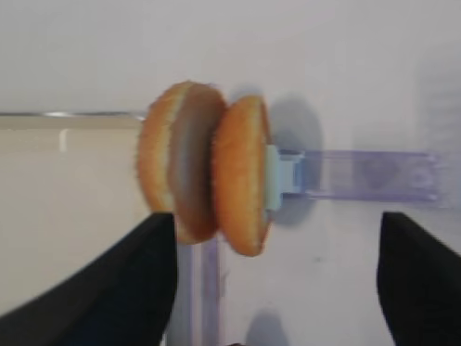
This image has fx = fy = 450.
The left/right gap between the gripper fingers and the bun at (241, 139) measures 1.7 cm to the left.
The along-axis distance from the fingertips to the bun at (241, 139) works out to 10.7 cm.
